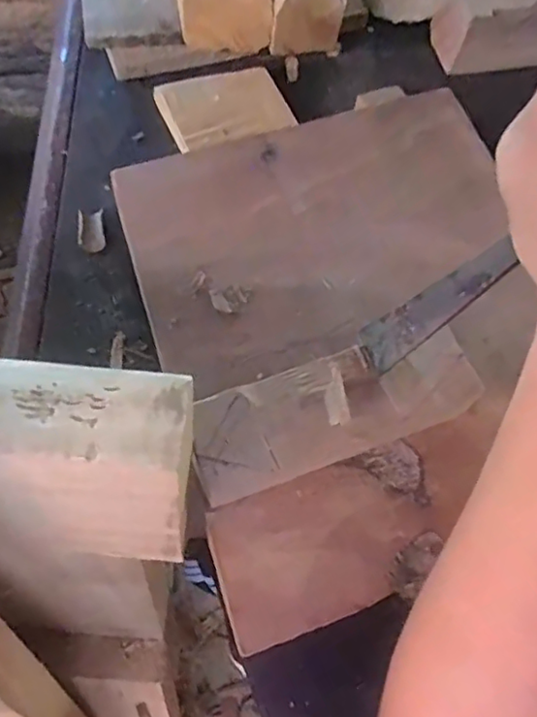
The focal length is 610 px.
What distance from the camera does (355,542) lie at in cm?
27.5

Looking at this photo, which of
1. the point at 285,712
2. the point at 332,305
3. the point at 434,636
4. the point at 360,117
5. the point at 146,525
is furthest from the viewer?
the point at 285,712

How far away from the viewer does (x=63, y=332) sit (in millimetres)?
329

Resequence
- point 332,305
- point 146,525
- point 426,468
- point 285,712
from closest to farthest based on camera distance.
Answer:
1. point 146,525
2. point 426,468
3. point 332,305
4. point 285,712

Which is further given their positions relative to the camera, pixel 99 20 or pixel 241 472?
pixel 99 20

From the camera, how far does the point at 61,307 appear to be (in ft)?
1.10

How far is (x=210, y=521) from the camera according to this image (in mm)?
272

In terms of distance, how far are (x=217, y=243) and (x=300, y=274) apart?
0.05 meters

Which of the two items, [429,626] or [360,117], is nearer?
[429,626]

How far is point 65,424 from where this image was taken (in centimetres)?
20.0

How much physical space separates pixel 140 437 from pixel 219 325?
0.405ft

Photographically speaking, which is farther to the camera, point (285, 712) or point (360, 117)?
point (285, 712)

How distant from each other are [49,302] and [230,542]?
168 millimetres

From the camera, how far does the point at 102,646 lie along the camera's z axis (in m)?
0.46

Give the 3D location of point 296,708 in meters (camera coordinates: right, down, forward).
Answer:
(0.020, 0.254, 0.428)

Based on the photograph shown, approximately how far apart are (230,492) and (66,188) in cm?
22.0

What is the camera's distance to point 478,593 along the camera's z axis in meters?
0.20

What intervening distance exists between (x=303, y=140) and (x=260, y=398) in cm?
18.0

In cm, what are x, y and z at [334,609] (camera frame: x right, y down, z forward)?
(2.9, 10.9, 26.1)

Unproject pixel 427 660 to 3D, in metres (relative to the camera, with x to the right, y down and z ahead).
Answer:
(0.058, 0.109, 0.219)

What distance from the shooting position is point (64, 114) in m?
0.39

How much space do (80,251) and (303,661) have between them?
0.32 m

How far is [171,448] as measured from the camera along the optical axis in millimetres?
200
